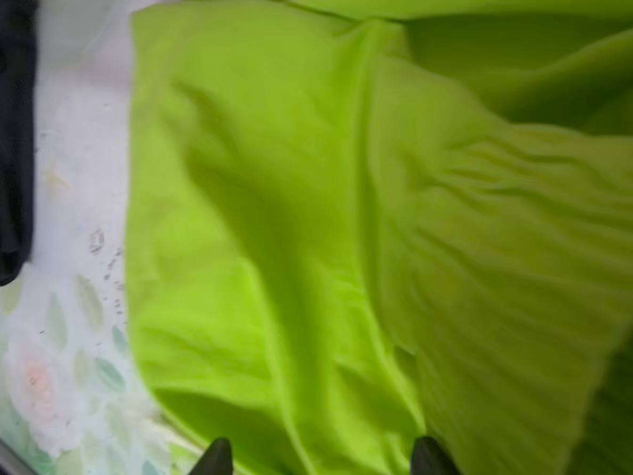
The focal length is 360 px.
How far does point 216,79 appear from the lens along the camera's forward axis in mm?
143

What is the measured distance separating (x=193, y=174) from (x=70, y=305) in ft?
0.714

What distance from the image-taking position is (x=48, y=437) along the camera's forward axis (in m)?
0.326

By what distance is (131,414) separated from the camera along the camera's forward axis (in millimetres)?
269

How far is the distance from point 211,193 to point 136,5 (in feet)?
0.487

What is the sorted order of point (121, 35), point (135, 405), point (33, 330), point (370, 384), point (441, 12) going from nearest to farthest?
point (441, 12) < point (370, 384) < point (121, 35) < point (135, 405) < point (33, 330)

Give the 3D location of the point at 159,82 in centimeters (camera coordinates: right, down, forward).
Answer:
(-6.4, -5.9, 15.0)

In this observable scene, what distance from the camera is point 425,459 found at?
79 mm

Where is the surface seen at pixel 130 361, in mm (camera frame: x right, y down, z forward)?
(-136, 86, 261)

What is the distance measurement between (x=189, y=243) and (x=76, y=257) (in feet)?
0.597

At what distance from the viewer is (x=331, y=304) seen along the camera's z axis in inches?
5.52

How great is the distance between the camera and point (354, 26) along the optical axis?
4.97 inches

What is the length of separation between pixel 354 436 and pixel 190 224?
10.2 cm

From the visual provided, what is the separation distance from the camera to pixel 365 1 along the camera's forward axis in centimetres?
12.4

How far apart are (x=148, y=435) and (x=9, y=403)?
0.644 feet

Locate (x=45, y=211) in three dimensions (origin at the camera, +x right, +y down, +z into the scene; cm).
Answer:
(-20.9, -1.8, 28.1)

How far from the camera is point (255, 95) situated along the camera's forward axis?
14.0cm

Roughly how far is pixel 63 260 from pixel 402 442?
0.278 metres

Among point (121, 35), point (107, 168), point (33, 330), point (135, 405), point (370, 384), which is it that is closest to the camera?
point (370, 384)

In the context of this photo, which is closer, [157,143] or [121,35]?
[157,143]

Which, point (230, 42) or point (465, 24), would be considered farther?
point (230, 42)

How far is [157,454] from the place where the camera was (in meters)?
0.262

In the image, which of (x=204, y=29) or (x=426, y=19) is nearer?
(x=426, y=19)
